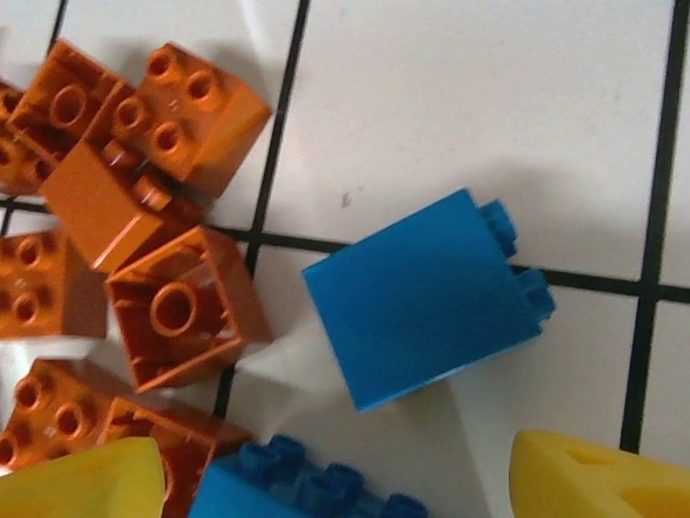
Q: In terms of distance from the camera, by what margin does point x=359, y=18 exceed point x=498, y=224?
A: 4.6 centimetres
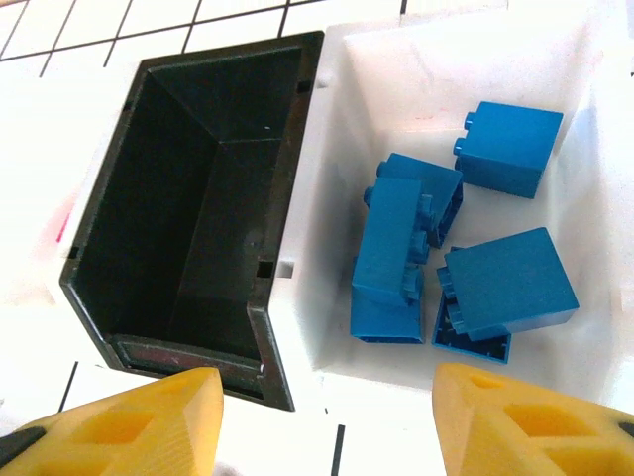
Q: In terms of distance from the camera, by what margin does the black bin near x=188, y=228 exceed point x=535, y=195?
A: 6.5 centimetres
